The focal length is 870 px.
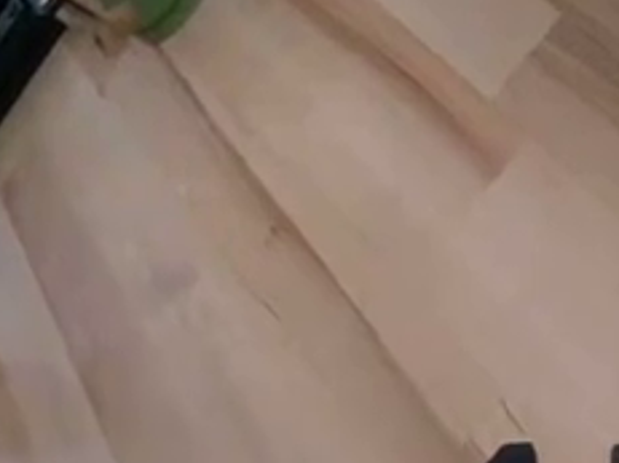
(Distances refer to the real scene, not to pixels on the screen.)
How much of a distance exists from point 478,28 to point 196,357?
0.608 ft

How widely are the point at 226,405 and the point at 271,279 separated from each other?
0.185 feet

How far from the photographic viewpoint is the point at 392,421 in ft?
1.027

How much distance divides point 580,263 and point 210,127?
22.2 cm

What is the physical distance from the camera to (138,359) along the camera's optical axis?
1.402 feet

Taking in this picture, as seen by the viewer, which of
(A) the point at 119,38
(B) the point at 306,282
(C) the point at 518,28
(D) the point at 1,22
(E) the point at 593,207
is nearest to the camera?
(E) the point at 593,207

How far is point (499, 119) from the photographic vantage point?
0.326 m

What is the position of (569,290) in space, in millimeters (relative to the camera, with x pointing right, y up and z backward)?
(86, -19, -280)

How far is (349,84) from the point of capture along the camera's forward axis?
0.389 metres

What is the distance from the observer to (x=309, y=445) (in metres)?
0.337

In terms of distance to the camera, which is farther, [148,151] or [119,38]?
[119,38]

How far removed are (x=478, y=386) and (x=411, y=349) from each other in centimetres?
3.4

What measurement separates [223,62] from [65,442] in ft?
0.657

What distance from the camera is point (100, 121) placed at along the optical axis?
519 mm

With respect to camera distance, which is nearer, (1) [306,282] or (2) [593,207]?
(2) [593,207]

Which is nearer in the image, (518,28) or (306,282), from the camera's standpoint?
(518,28)

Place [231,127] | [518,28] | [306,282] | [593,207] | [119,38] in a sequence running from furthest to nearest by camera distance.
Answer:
[119,38] > [231,127] > [306,282] > [518,28] > [593,207]

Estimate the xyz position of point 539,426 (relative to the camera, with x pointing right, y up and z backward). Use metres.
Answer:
(0.074, -0.063, -0.271)

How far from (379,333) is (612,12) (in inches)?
5.71

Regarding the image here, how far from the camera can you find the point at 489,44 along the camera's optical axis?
0.341 m

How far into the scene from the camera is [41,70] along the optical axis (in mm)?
584

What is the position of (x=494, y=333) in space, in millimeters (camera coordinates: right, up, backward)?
(64, -35, -295)

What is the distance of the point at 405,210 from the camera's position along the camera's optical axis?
34.3 centimetres
